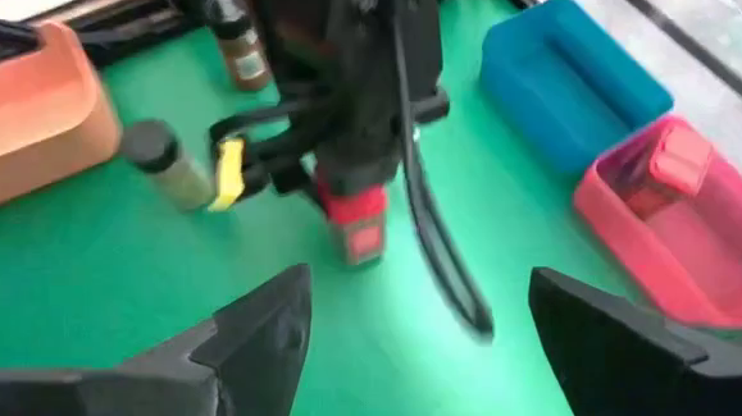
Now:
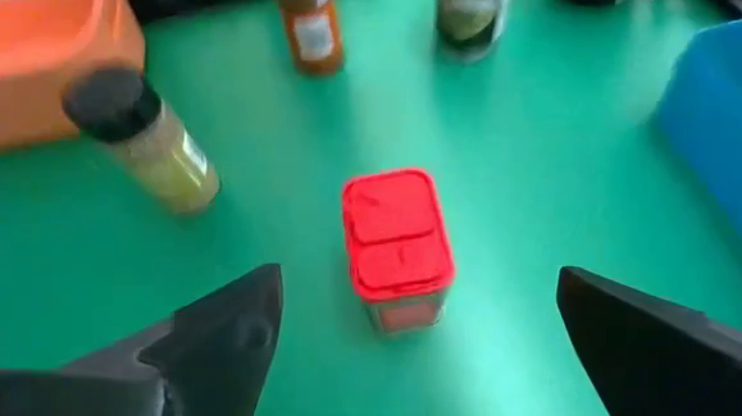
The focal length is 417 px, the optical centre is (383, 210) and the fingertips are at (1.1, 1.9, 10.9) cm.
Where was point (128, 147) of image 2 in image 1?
[165, 173]
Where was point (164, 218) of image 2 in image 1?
[181, 215]
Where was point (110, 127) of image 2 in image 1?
[159, 163]
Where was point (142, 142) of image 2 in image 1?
[172, 168]
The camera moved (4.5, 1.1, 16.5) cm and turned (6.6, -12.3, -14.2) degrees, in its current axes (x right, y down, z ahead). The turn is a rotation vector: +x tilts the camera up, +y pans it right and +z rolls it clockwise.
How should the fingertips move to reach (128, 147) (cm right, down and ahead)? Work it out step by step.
In image 1: (165, 173)
Lens distortion: small
Without the rotation = (165, 173) rotated by (-6.6, 12.3, 14.2) degrees = (278, 185)
Parallax in x = 278 - 128 = 150 px
Pixels from centre = 278 - 383 = -105 px
Depth = (focal length × move right - pixels from centre × move ahead) / parallax = (417 × 4.5 - (-105) × 16.5) / 150 = (1876.5 - (-1732.5)) / 150 = 3609 / 150 = 24.1 cm
Right of the camera ≈ -14.9 cm
Down from the camera ≈ -3.7 cm
Offset = (right, down, depth) - fingertips = (-14.9, -3.7, 24.1) - (1.1, 1.9, 10.9) = (-16.0, -5.6, 13.2) cm
Is that point where the fingertips would close? no
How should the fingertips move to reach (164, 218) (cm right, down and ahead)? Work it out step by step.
In image 1: (181, 215)
Lens distortion: small
Without the rotation = (181, 215) rotated by (-6.6, 12.3, 14.2) degrees = (280, 225)
Parallax in x = 280 - 164 = 116 px
Pixels from centre = 280 - 383 = -103 px
Depth = (focal length × move right - pixels from centre × move ahead) / parallax = (417 × 4.5 - (-103) × 16.5) / 116 = (1876.5 - (-1699.5)) / 116 = 3576 / 116 = 30.8 cm
Right of the camera ≈ -16.3 cm
Down from the camera ≈ 0.5 cm
Offset = (right, down, depth) - fingertips = (-16.3, 0.5, 30.8) - (1.1, 1.9, 10.9) = (-17.4, -1.4, 19.9) cm
Is that point where the fingertips would close? no
